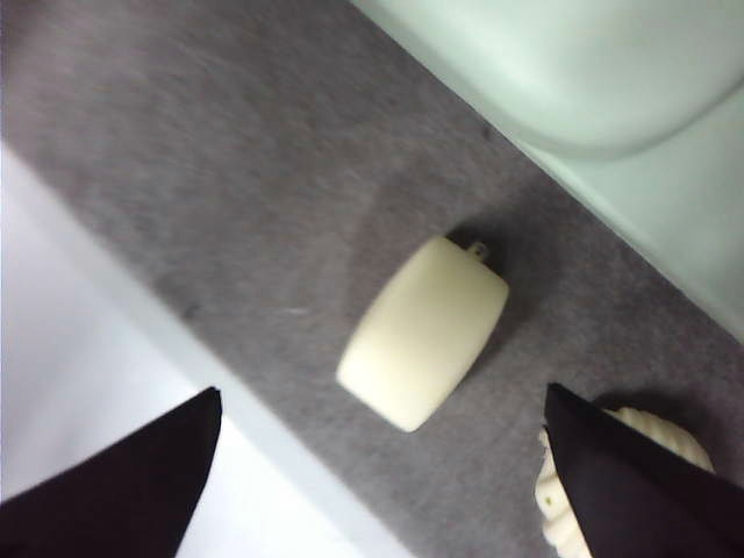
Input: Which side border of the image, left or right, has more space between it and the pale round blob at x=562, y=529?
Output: left
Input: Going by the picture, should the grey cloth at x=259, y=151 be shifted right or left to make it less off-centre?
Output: right
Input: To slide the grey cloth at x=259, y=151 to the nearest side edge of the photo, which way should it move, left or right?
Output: left
